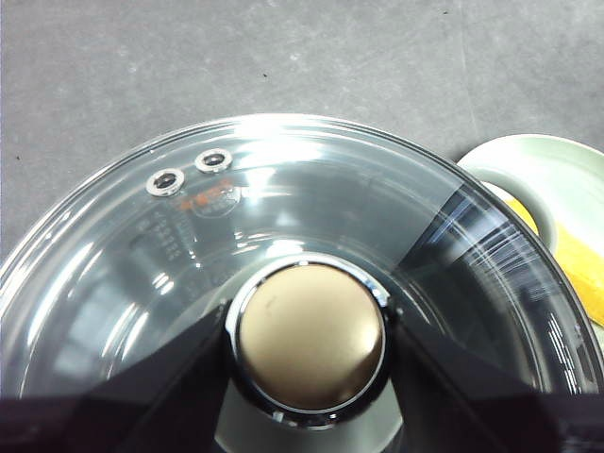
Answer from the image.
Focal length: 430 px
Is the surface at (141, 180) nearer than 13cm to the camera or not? no
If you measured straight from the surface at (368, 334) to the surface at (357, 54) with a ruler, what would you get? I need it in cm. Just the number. 39.8
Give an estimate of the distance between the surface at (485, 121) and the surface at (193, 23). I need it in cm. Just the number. 31.6
